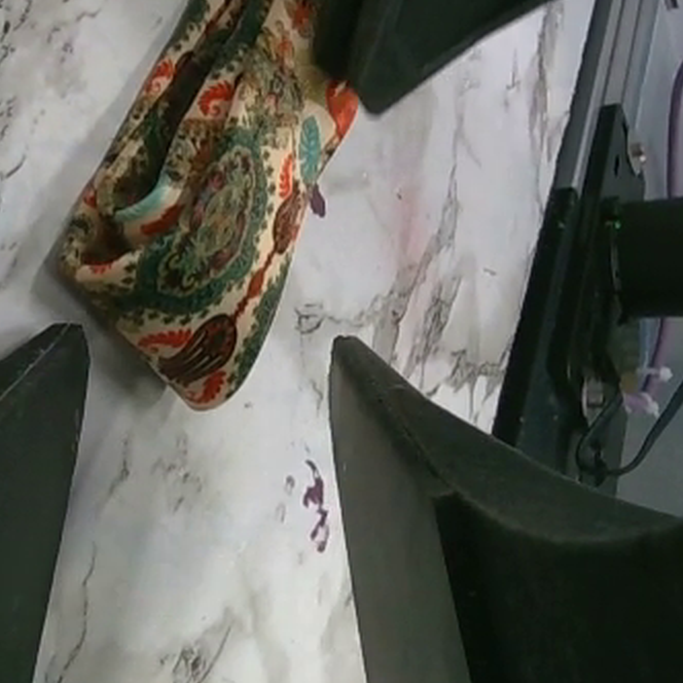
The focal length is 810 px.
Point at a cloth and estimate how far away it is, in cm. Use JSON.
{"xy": [182, 229], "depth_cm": 14.8}
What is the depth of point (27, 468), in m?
0.11
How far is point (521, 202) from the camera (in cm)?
35.5
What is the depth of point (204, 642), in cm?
17.8
